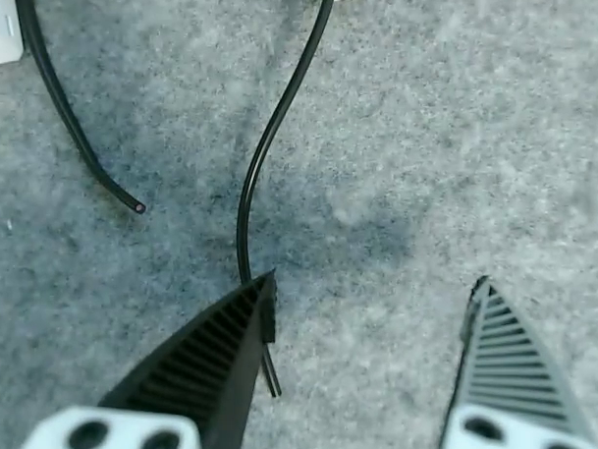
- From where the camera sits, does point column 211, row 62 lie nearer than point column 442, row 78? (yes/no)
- no
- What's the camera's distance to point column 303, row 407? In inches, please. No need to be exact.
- About 7 inches.
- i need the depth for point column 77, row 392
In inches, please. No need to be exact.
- Estimated at 8 inches.
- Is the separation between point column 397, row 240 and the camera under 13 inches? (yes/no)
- yes
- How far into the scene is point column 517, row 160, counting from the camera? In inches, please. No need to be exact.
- Approximately 7 inches.
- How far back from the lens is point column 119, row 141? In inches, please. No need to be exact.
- 9 inches, roughly.
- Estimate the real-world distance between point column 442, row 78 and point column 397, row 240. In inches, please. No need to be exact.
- The distance is about 3 inches.
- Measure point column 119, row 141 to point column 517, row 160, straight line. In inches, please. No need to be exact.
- ~7 inches
